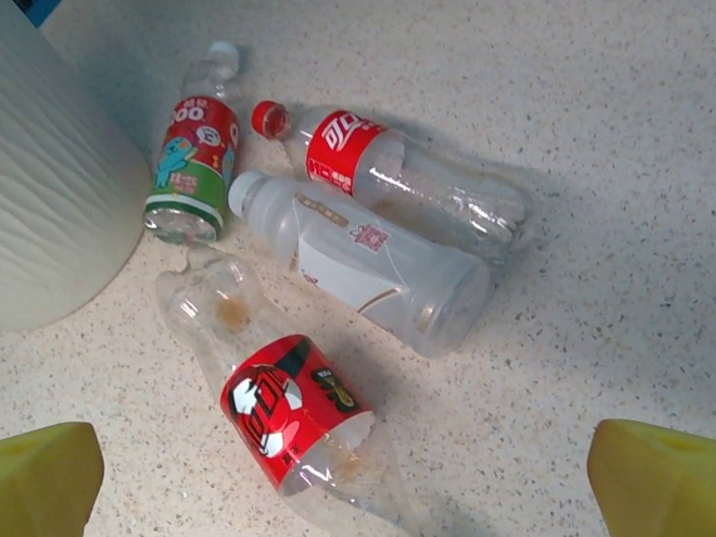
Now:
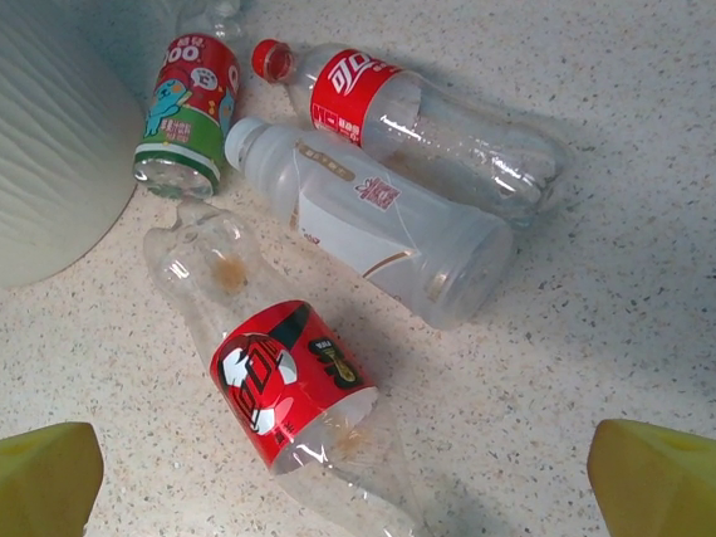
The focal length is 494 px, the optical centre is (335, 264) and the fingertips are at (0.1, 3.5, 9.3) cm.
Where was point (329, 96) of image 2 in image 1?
[323, 151]
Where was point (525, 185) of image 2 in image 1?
[499, 228]
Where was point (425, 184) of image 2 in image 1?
[411, 228]
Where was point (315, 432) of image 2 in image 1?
[320, 454]
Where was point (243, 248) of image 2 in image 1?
[246, 288]
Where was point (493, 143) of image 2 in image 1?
[469, 191]
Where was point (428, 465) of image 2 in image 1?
[422, 484]
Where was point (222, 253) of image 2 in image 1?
[226, 294]
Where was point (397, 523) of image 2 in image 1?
out of view
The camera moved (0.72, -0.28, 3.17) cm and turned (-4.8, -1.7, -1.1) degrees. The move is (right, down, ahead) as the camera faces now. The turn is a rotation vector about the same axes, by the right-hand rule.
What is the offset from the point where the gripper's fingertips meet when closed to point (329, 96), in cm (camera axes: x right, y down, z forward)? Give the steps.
In image 1: (323, 151)
Lens distortion: small
Without the rotation = (323, 151) rotated by (4.8, 1.7, 1.1) degrees = (340, 106)
Shift in x = 340 - 329 = 11 px
Pixels from centre = 340 - 335 = 5 px
Depth = (focal length * move right - pixels from centre * move ahead) / shift = (494 * 0.72 - 5 * 3.17) / 11 = (355.68 - 15.85) / 11 = 339.83 / 11 = 30.9 cm
Right of the camera = (x - centre x) * depth / focal length = (329 - 335) * 30.9 / 494 = -0.4 cm
Down from the camera = (y - centre y) * depth / focal length = (96 - 264) * 30.9 / 494 = -10.5 cm
From the fingertips = (right, down, depth) - fingertips = (-0.4, -10.5, 30.9) - (0.1, 3.5, 9.3) = (-0.5, -14.0, 21.6) cm
Between the fingers? no
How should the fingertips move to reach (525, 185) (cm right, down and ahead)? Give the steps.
In image 1: (499, 228)
Lens distortion: small
Without the rotation = (499, 228) rotated by (4.8, 1.7, 1.1) degrees = (518, 189)
Shift in x = 518 - 525 = -7 px, too small to triangulate
Depth: about 26.9 cm
Right of the camera = (x - centre x) * depth / focal length = (525 - 335) * 26.9 / 494 = 10.3 cm
Down from the camera = (y - centre y) * depth / focal length = (185 - 264) * 26.9 / 494 = -4.3 cm
From the fingertips = (right, down, depth) - fingertips = (10.3, -4.3, 26.9) - (0.1, 3.5, 9.3) = (10.2, -7.8, 17.6) cm
Between the fingers? no
